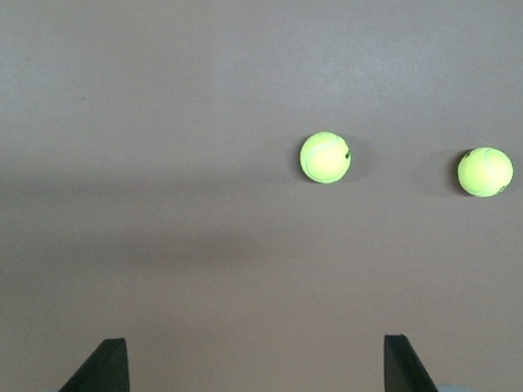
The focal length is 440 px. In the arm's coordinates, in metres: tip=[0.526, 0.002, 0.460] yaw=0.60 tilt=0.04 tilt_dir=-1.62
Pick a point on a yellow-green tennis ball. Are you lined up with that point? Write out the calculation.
Yellow-green tennis ball: pixel (325, 150)
Where the gripper would land: (281, 180)
Error right in the image ≈ 0.058 m
Error up in the image ≈ 0.045 m
Image right, in the arm's axes = (cos(yaw), sin(yaw)) = (cos(0.60), sin(0.60)) = (0.825, 0.565)
Image up, in the arm's axes = (-sin(yaw), cos(yaw)) = (-0.565, 0.825)
Move = error right × image right + error up × image up = 0.058 × (0.825, 0.565) + 0.045 × (-0.565, 0.825) = (0.022, 0.070) m
New position = tip + move = (0.526, 0.002) + (0.022, 0.070) = (0.548, 0.072) m
Distance to move = √(0.022² + 0.070²) = 0.073 m
Lined up (within 0.02 m)? 0.073 ≥ 0.02, so no
